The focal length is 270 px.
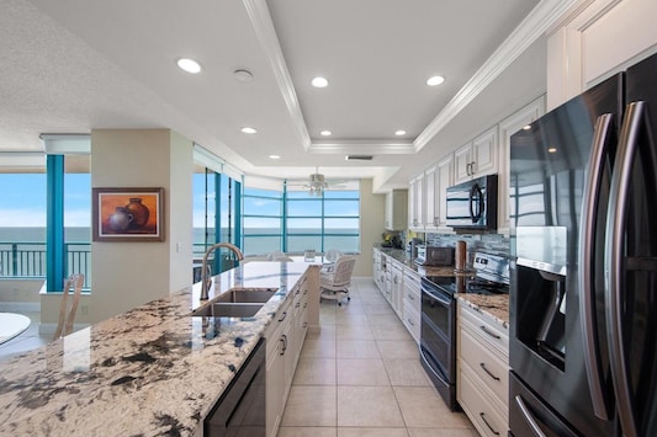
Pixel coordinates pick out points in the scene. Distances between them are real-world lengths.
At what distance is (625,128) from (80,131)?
508 cm

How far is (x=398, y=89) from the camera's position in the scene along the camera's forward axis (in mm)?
2250

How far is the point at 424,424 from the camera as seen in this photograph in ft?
6.52

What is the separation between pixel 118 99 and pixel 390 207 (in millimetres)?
5116

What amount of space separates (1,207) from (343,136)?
6159 mm

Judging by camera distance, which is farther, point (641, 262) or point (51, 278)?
point (51, 278)

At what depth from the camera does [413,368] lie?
275 cm

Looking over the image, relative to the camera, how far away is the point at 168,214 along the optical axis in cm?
342

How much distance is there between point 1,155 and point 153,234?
3.60m

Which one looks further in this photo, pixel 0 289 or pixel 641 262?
pixel 0 289

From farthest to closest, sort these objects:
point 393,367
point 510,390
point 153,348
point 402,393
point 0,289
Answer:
1. point 0,289
2. point 393,367
3. point 402,393
4. point 510,390
5. point 153,348

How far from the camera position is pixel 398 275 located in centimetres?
409

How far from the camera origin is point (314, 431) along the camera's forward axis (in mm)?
1893

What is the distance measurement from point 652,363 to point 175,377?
1.28 meters

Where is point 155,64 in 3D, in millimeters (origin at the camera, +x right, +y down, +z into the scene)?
(-1056, -939, 1645)

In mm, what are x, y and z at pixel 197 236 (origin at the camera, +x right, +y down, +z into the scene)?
(-2247, 319, 4619)

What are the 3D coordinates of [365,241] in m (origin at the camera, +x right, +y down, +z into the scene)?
(0.93, 0.60, 6.97)

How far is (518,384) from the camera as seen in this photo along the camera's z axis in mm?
1208

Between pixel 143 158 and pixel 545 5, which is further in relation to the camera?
pixel 143 158

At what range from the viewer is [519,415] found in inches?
47.2

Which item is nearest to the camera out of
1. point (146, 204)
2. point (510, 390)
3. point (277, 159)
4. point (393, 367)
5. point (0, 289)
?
point (510, 390)

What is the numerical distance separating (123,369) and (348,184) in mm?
6535

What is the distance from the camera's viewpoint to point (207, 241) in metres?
4.97
